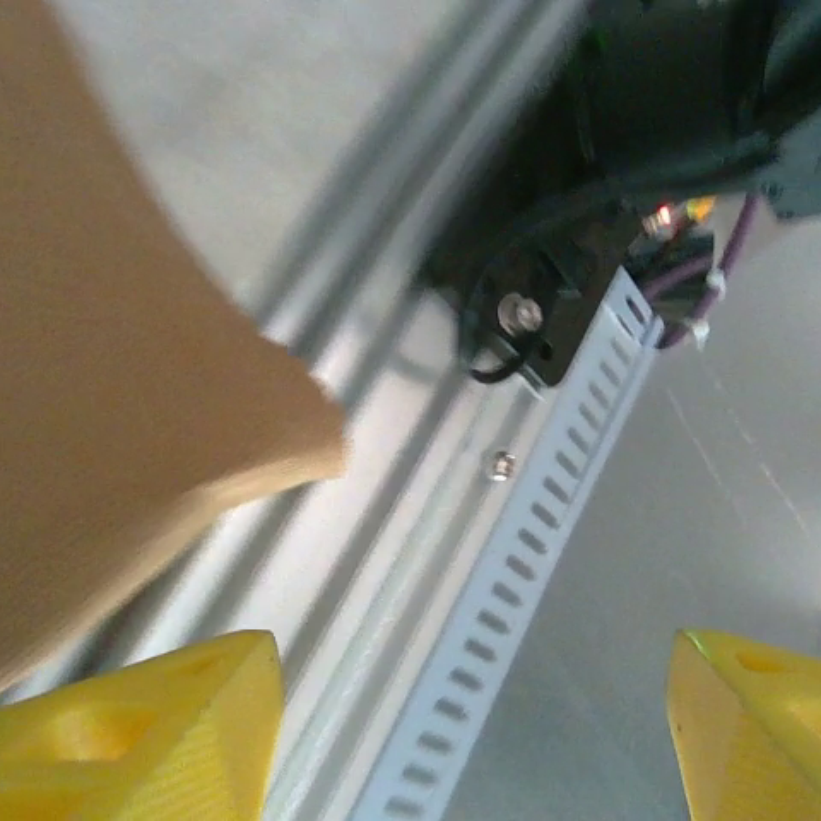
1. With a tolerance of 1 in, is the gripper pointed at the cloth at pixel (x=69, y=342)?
No.
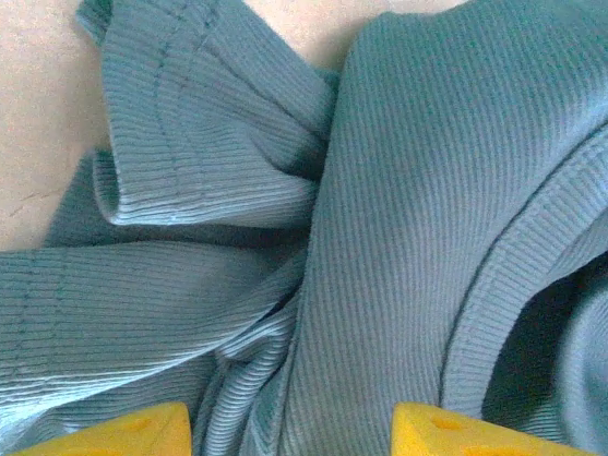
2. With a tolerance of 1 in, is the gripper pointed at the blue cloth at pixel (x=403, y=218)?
No.
